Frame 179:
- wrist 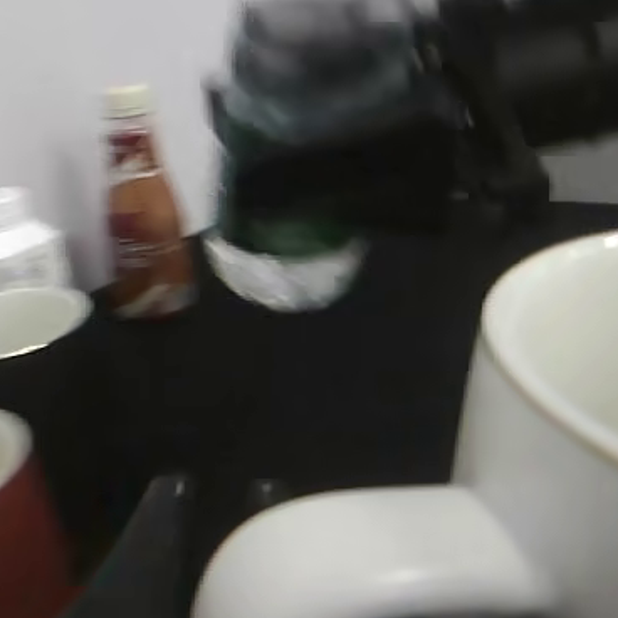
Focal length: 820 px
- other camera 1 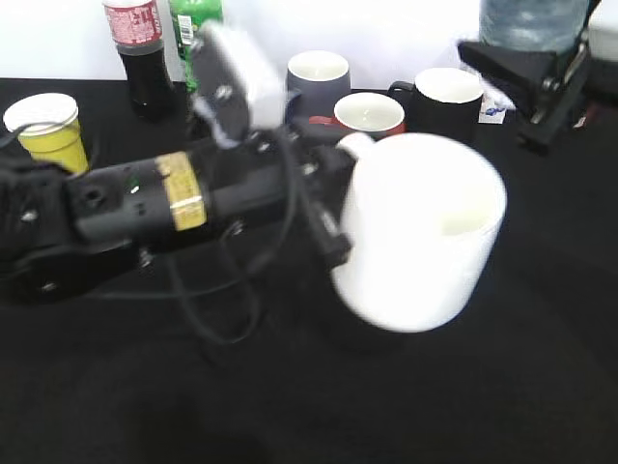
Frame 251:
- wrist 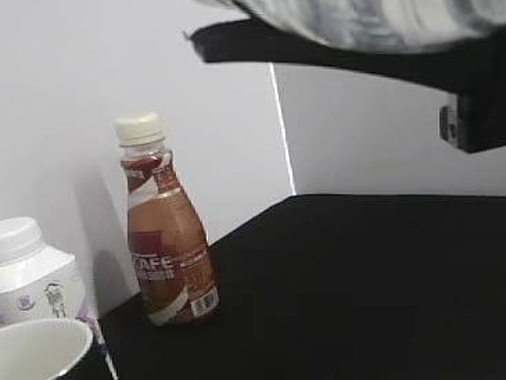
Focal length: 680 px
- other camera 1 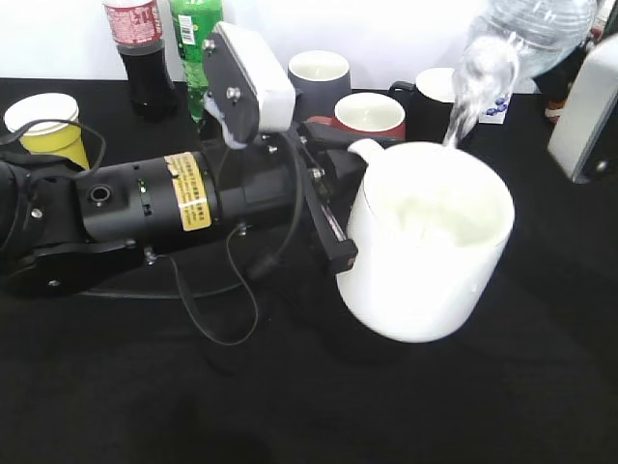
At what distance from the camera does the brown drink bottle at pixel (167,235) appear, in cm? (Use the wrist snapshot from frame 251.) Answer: Roughly 50.3 cm
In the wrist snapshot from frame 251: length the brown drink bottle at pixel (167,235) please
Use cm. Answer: Roughly 15.5 cm
